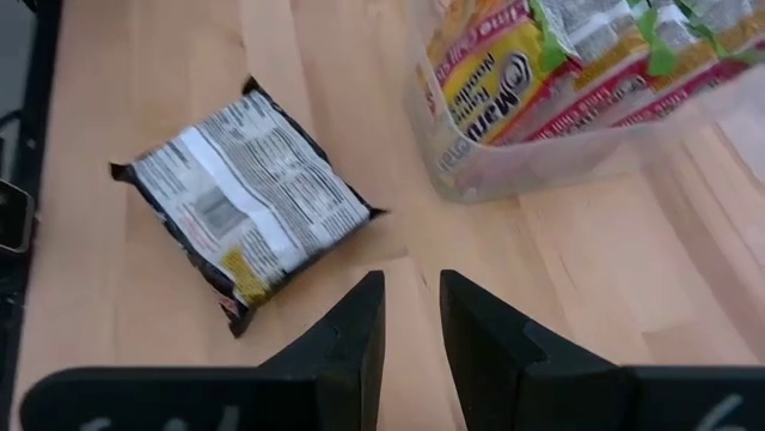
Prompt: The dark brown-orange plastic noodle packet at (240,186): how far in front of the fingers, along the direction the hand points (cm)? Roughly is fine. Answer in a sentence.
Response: Along where the gripper points, the separation between its tips and the dark brown-orange plastic noodle packet at (240,186) is 13 centimetres.

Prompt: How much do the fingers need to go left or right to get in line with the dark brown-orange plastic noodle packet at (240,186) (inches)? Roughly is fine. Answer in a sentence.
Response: The lateral offset of the dark brown-orange plastic noodle packet at (240,186) from the gripper fingertips is 4 inches to the left.

